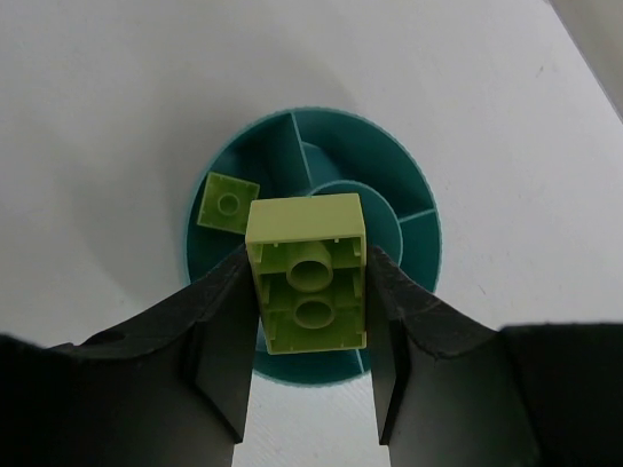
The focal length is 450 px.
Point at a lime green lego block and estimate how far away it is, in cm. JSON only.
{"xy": [306, 243], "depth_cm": 12.9}
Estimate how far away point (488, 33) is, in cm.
42.4
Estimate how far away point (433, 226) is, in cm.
26.8
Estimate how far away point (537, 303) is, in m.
0.420
